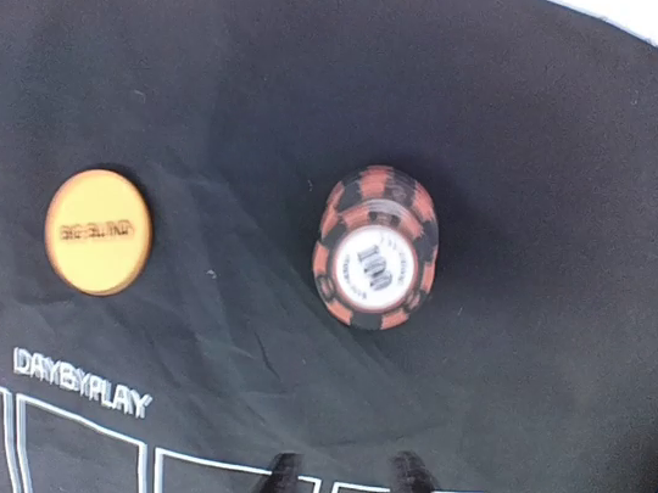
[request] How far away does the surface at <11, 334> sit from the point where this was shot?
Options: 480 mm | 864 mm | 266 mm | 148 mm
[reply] 148 mm
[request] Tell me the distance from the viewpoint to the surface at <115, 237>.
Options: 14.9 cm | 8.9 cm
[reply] 14.9 cm
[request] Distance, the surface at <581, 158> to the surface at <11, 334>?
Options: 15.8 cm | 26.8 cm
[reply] 26.8 cm
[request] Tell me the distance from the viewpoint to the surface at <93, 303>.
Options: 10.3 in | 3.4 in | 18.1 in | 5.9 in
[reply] 5.9 in
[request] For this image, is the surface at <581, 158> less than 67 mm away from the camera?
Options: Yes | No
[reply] No
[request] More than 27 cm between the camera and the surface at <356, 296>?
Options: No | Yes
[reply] No
